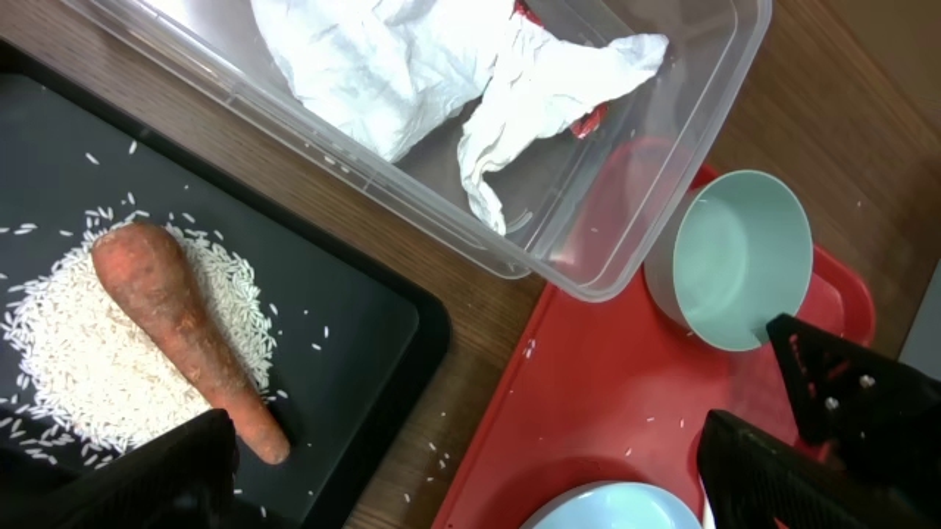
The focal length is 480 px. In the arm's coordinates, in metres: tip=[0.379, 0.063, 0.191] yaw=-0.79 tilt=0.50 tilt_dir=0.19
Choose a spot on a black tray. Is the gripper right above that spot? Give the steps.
Black tray: at (355, 382)
Where the gripper would land: (370, 306)
Gap right in the picture ≈ -0.008 m
Gap up in the picture ≈ -0.047 m
Picture right, in the arm's axes = (cos(yaw), sin(yaw)) = (cos(-0.79), sin(-0.79)) = (0.704, -0.710)
Picture up, in the arm's axes = (-sin(yaw), cos(yaw)) = (0.710, 0.704)
Move = gap right * picture right + gap up * picture up = -0.008 * (0.704, -0.710) + (-0.047) * (0.710, 0.704) = (-0.039, -0.027) m
Goal = tip + move = (0.379, 0.063) + (-0.039, -0.027) = (0.340, 0.036) m
Length of the move = sqrt((-0.039)^2 + (-0.027)^2) = 0.047 m
Lined up (within 0.02 m)? 0.047 >= 0.02, so no
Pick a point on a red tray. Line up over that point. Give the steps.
Red tray: at (612, 384)
Where the gripper would land: (370, 306)
Gap right in the picture ≈ 0.171 m
Gap up in the picture ≈ -0.061 m
Picture right, in the arm's axes = (cos(yaw), sin(yaw)) = (cos(-0.79), sin(-0.79)) = (0.704, -0.710)
Picture up, in the arm's axes = (-sin(yaw), cos(yaw)) = (0.710, 0.704)
Move = gap right * picture right + gap up * picture up = 0.171 * (0.704, -0.710) + (-0.061) * (0.710, 0.704) = (0.077, -0.164) m
Goal = tip + move = (0.379, 0.063) + (0.077, -0.164) = (0.456, -0.101) m
Length of the move = sqrt(0.077^2 + (-0.164)^2) = 0.181 m
Lined up to begin with (within 0.02 m)? 0.181 >= 0.02, so no
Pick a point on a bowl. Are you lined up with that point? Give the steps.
Bowl: at (730, 257)
Where the gripper would land: (370, 306)
Gap right in the picture ≈ 0.271 m
Gap up in the picture ≈ 0.030 m
Picture right, in the arm's axes = (cos(yaw), sin(yaw)) = (cos(-0.79), sin(-0.79)) = (0.704, -0.710)
Picture up, in the arm's axes = (-sin(yaw), cos(yaw)) = (0.710, 0.704)
Move = gap right * picture right + gap up * picture up = 0.271 * (0.704, -0.710) + 0.030 * (0.710, 0.704) = (0.212, -0.171) m
Goal = tip + move = (0.379, 0.063) + (0.212, -0.171) = (0.591, -0.108) m
Length of the move = sqrt(0.212^2 + (-0.171)^2) = 0.272 m
Lined up (within 0.02 m)? 0.272 >= 0.02, so no
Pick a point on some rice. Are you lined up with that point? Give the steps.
Rice: at (115, 394)
Where the gripper would land: (370, 306)
Gap right in the picture ≈ -0.131 m
Gap up in the picture ≈ -0.043 m
Picture right, in the arm's axes = (cos(yaw), sin(yaw)) = (cos(-0.79), sin(-0.79)) = (0.704, -0.710)
Picture up, in the arm's axes = (-sin(yaw), cos(yaw)) = (0.710, 0.704)
Move = gap right * picture right + gap up * picture up = -0.131 * (0.704, -0.710) + (-0.043) * (0.710, 0.704) = (-0.123, 0.063) m
Goal = tip + move = (0.379, 0.063) + (-0.123, 0.063) = (0.256, 0.126) m
Length of the move = sqrt((-0.123)^2 + 0.063^2) = 0.138 m
Lined up (within 0.02 m)? 0.138 >= 0.02, so no
